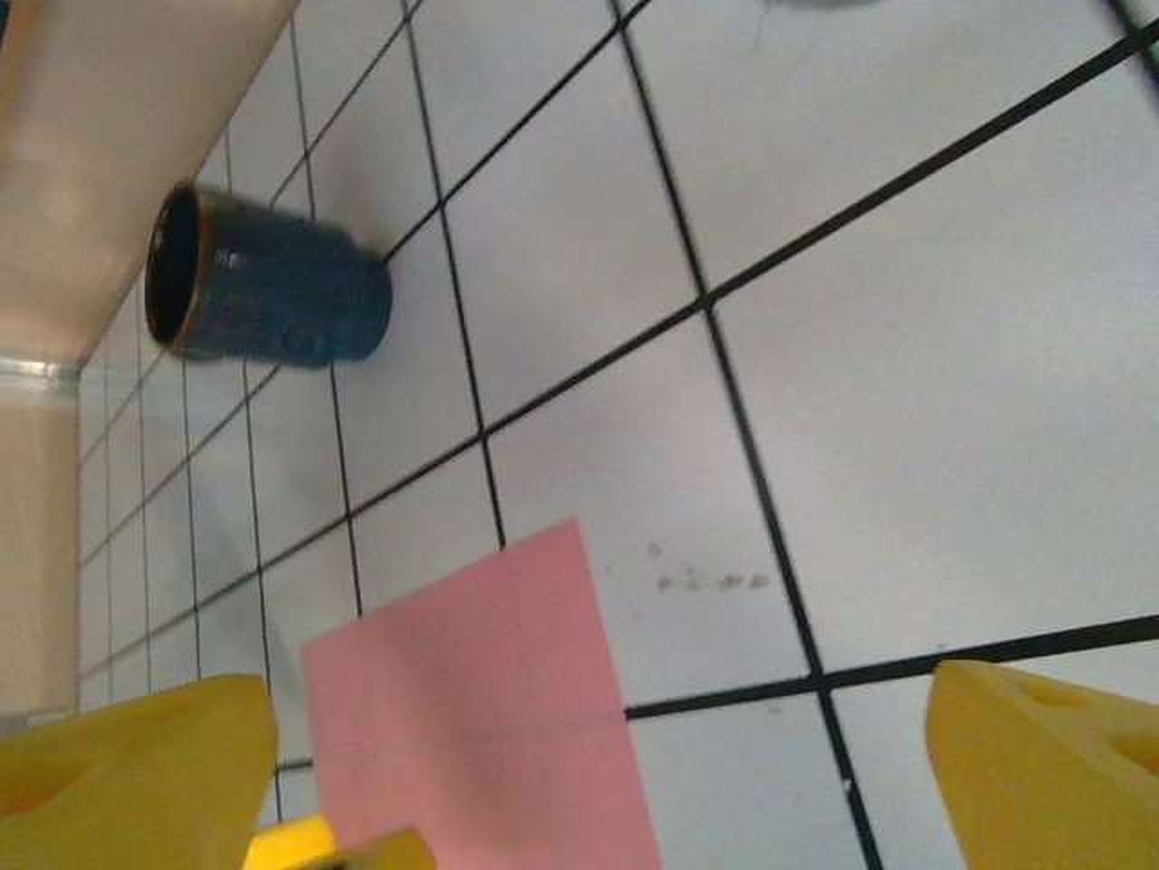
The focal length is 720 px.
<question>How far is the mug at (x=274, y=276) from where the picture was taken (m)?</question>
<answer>The mug at (x=274, y=276) sits about 0.263 meters away.</answer>
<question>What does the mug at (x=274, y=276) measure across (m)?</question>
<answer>roughly 0.060 meters</answer>
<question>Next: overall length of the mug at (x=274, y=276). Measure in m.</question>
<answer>Around 0.099 meters long.</answer>
